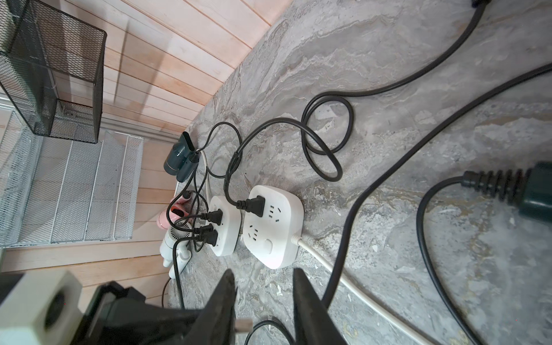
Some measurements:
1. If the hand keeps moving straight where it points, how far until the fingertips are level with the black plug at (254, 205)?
16.5 cm
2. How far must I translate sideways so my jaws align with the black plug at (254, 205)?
left by 1.8 cm
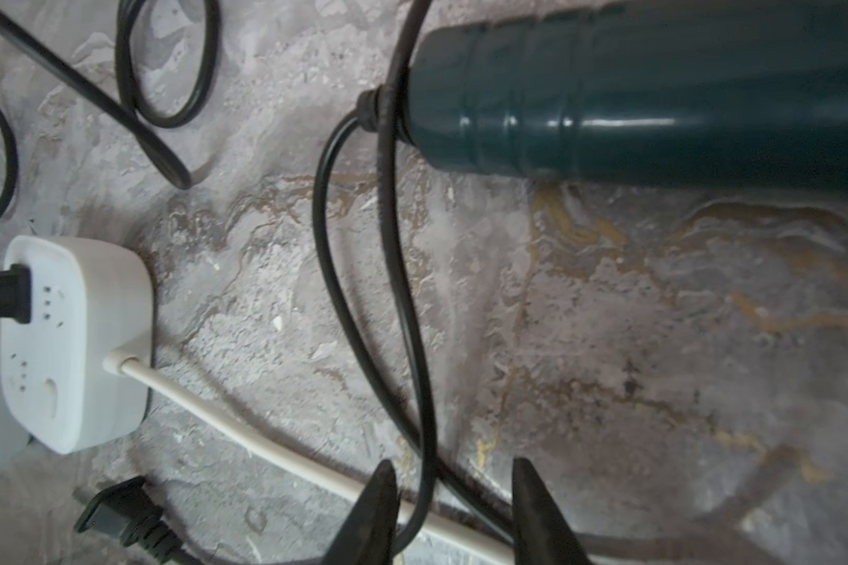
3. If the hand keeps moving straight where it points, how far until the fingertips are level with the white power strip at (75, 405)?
6.0 cm
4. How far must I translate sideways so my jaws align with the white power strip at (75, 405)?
left by 18.3 cm
